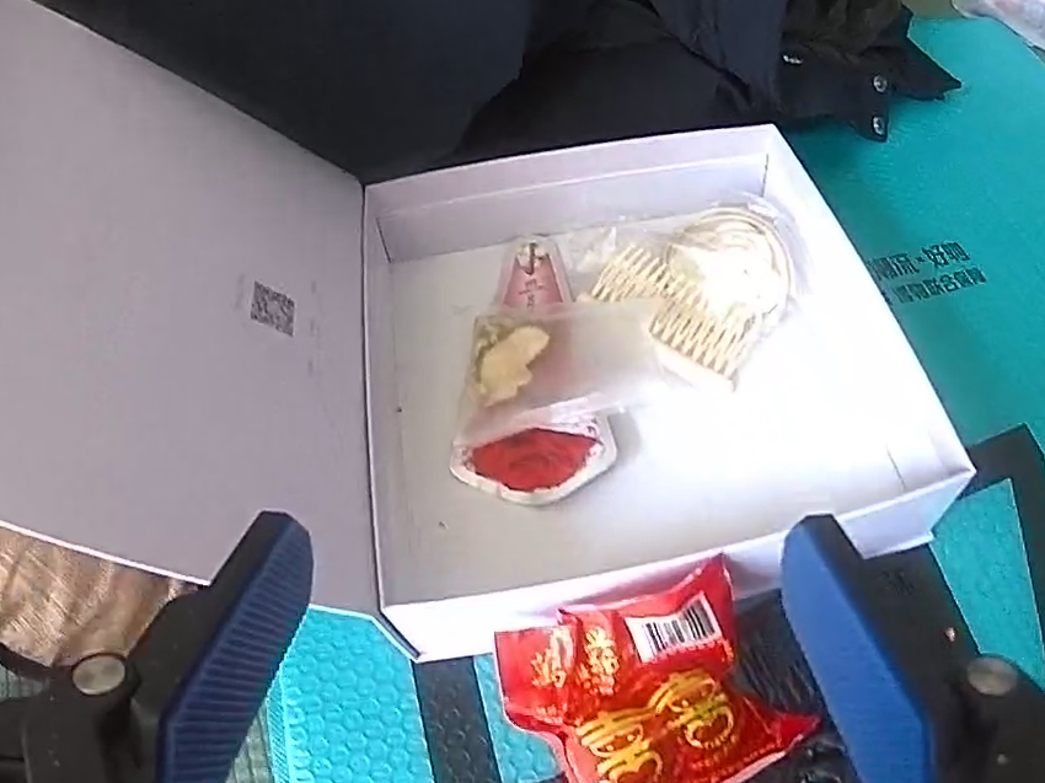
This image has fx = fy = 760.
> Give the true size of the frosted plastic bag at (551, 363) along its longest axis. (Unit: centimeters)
8.9 cm.
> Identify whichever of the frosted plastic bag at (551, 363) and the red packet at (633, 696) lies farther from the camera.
The frosted plastic bag.
